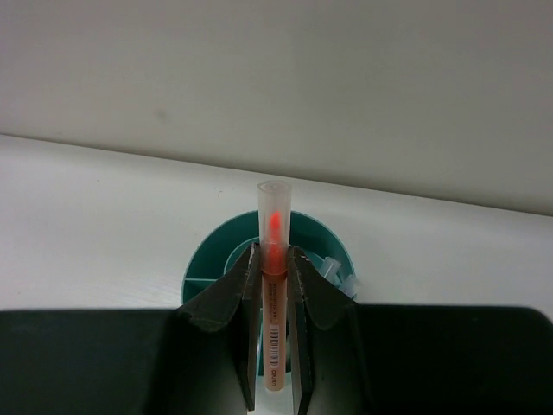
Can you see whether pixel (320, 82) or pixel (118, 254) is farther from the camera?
pixel (118, 254)

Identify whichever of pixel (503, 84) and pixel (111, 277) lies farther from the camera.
pixel (111, 277)

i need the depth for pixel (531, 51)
approx. 265 millimetres

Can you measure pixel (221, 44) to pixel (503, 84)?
approx. 260 millimetres

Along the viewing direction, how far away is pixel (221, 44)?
approx. 334 millimetres

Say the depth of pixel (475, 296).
approx. 354 millimetres

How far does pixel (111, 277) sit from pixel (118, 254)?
approx. 30 millimetres

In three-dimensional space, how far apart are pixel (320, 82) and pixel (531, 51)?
approx. 174 millimetres

